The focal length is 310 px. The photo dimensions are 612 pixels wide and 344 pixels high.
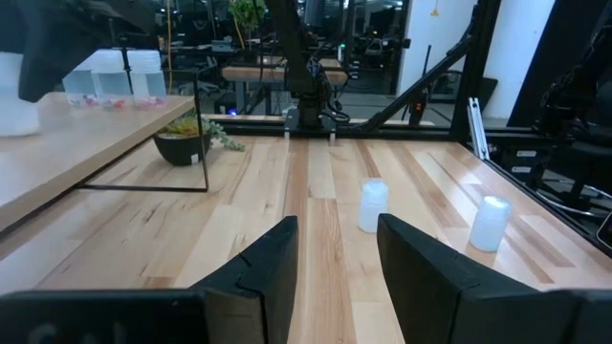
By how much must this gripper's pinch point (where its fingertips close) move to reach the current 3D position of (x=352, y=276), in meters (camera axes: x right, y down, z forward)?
(0.036, 0.089, 0.221)

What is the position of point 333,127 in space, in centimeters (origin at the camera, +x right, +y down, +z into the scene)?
(5.9, -11.5, 74.7)

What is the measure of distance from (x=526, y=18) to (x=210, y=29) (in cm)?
347.6

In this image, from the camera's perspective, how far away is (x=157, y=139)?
55.0 cm

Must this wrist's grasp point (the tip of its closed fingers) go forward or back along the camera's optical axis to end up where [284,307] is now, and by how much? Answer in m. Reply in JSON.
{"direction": "back", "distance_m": 0.030}

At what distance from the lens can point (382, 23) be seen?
3.426m

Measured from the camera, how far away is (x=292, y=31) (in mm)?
587

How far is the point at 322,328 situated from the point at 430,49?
13.535 feet

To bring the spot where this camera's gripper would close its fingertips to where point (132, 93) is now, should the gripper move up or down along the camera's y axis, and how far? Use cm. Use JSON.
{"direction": "up", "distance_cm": 11.8}

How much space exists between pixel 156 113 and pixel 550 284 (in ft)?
1.532

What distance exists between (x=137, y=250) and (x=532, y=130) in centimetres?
91.2

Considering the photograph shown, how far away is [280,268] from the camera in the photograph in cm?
7.2

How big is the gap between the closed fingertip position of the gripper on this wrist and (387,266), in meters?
0.022

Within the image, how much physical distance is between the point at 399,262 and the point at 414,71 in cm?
418.4

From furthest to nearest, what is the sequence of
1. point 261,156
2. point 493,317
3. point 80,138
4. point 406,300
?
point 261,156, point 80,138, point 406,300, point 493,317

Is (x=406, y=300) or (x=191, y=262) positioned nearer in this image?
(x=406, y=300)

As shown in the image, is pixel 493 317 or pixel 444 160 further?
pixel 444 160

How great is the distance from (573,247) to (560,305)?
47.1cm

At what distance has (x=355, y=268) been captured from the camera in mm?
342

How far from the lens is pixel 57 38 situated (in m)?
0.237

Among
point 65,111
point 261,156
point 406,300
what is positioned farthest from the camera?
point 261,156

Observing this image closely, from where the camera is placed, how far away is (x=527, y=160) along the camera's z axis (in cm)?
78.0

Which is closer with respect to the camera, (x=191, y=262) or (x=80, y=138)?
(x=80, y=138)

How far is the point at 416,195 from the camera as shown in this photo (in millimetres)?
506

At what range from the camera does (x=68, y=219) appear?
41.0cm

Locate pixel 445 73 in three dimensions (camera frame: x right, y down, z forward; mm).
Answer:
(331, -249, 747)

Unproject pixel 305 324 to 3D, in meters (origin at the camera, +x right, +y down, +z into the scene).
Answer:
(-0.003, 0.133, 0.275)
